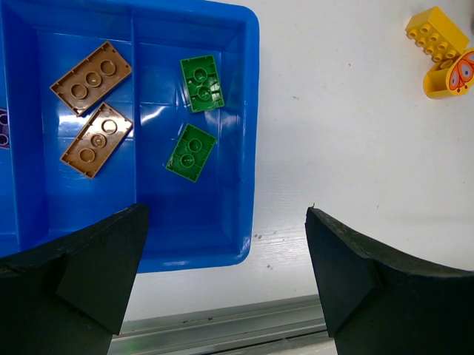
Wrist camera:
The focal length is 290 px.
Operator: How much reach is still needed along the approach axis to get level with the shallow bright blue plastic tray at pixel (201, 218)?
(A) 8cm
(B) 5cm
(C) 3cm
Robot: A
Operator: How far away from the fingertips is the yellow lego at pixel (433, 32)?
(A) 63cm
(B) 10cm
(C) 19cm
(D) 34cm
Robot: D
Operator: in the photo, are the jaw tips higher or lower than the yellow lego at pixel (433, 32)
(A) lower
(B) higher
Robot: A
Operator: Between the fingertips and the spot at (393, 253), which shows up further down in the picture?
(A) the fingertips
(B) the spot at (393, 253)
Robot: B
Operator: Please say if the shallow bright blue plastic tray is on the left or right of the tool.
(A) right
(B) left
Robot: B
